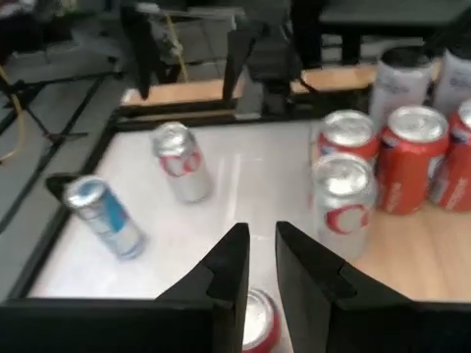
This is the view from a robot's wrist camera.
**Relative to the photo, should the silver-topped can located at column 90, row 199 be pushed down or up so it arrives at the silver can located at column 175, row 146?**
up

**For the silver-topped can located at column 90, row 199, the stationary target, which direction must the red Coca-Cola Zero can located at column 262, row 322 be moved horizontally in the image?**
left

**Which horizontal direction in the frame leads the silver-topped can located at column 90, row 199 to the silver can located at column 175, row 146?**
right

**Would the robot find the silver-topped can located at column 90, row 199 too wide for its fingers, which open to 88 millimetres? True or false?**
False

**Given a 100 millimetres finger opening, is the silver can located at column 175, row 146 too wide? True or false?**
False

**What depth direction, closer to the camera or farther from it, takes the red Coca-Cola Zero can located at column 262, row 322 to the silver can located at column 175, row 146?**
farther

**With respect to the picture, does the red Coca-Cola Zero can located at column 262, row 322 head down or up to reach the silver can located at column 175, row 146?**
up

